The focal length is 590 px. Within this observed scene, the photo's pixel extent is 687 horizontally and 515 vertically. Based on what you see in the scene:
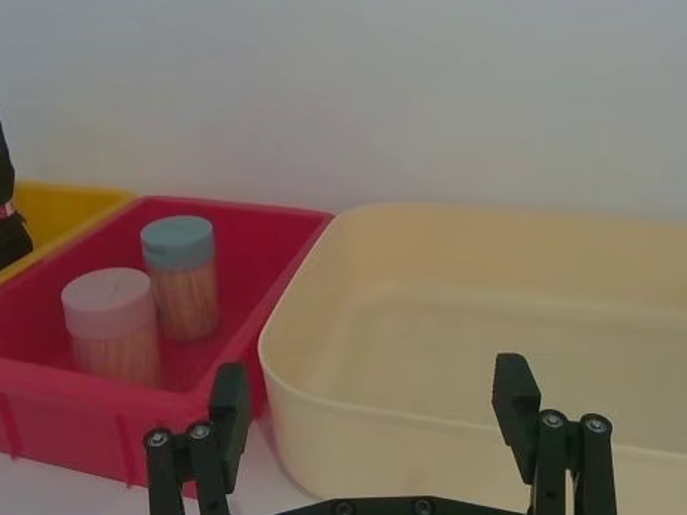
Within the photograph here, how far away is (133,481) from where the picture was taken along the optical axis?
0.987ft

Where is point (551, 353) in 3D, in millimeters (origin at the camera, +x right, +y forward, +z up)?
(137, 388, -63)

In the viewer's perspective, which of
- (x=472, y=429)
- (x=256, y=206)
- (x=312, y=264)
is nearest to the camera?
(x=472, y=429)

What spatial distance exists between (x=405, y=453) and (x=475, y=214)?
22.3 centimetres

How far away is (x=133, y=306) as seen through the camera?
0.311 meters

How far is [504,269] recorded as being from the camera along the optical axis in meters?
0.430

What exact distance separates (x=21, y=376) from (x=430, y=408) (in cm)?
22.0

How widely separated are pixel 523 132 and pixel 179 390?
293 millimetres

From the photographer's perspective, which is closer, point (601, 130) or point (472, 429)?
point (472, 429)

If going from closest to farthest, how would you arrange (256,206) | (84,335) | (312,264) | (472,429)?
1. (472,429)
2. (84,335)
3. (312,264)
4. (256,206)

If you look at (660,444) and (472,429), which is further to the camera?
(660,444)

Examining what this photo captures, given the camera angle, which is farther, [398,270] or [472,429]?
[398,270]

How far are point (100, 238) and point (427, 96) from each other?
0.837 feet

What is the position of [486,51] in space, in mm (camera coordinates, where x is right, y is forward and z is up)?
(98, 402, 142)

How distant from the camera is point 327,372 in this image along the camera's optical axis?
37.6 cm

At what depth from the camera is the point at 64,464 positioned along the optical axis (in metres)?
0.311

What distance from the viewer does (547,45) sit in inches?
15.34

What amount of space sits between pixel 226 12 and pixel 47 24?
0.563 feet

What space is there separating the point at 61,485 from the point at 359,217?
0.248 metres

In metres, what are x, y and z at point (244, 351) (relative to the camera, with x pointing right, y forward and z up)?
(-0.051, 0.302, -0.048)

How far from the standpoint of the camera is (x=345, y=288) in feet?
1.426

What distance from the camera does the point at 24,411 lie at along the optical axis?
0.290 meters

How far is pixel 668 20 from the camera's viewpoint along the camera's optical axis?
364mm
